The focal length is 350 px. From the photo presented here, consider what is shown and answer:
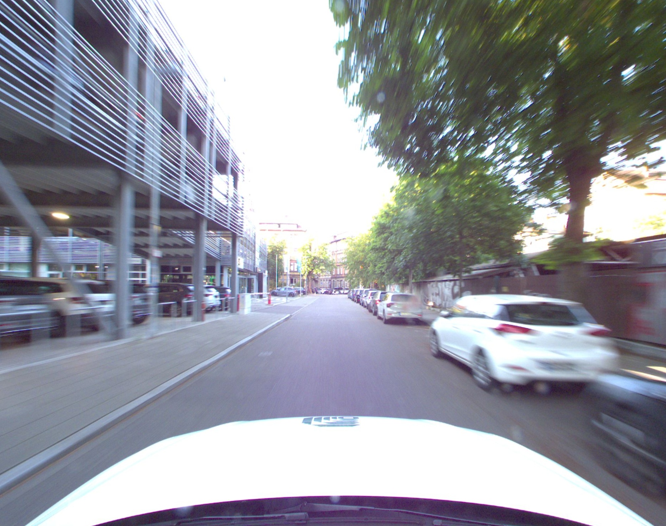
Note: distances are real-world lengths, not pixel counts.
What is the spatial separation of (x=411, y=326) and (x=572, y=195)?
285 inches

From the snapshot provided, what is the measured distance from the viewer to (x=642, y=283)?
25.7 ft

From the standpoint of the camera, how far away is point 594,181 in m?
10.1

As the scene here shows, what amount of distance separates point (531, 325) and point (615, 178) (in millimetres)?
7126

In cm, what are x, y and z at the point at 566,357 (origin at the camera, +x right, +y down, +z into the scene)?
(323, 131, 480)

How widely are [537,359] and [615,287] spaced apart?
18.1 feet

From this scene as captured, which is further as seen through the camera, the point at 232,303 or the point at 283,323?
the point at 232,303

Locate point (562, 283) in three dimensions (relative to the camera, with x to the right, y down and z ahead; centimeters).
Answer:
(586, 55, 898)

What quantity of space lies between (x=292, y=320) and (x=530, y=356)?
43.0 feet

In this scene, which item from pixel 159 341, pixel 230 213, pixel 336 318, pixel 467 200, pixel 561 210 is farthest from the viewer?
pixel 230 213

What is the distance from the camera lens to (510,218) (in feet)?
49.9

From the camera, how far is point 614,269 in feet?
28.2

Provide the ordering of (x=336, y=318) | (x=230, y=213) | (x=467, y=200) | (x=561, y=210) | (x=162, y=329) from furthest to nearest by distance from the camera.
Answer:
(x=230, y=213)
(x=336, y=318)
(x=467, y=200)
(x=162, y=329)
(x=561, y=210)

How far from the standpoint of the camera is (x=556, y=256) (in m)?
9.39

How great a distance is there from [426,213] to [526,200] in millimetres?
3899

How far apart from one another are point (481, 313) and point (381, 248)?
20.1 meters

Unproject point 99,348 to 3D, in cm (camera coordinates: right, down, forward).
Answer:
(-500, 181, 720)

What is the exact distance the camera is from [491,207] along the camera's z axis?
50.7 ft

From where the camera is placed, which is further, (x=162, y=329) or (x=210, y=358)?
(x=162, y=329)

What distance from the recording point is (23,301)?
24.1 feet

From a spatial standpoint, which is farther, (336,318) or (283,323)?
(336,318)

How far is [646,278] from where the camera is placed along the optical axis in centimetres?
773

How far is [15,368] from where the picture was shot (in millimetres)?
5302
